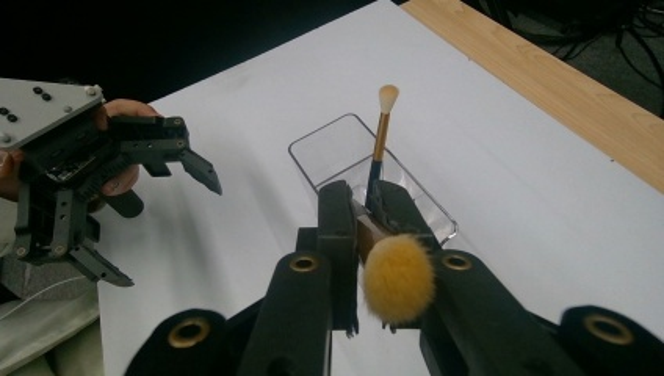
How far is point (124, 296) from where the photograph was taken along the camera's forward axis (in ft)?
1.08

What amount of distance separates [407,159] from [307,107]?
0.491 feet

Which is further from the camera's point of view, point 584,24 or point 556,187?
point 584,24

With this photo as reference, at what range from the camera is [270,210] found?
357 millimetres

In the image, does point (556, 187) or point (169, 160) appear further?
point (556, 187)

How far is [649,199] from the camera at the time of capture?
0.981 ft

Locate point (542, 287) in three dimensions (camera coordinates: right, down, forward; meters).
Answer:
(0.171, 0.080, 0.274)

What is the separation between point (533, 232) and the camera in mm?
299

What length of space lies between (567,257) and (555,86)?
0.23 metres

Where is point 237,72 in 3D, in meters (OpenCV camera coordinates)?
(-0.137, -0.168, 0.494)

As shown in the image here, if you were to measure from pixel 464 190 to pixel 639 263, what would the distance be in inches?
5.71

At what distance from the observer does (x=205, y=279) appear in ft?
1.07

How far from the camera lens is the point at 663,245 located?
277 millimetres

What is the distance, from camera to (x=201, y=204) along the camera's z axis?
1.236 feet

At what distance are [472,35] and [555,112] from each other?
0.568 ft

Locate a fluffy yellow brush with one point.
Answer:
(400,281)

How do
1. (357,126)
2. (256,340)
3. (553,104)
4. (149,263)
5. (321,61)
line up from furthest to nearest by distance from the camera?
1. (321,61)
2. (553,104)
3. (149,263)
4. (357,126)
5. (256,340)

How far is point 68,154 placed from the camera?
0.784ft
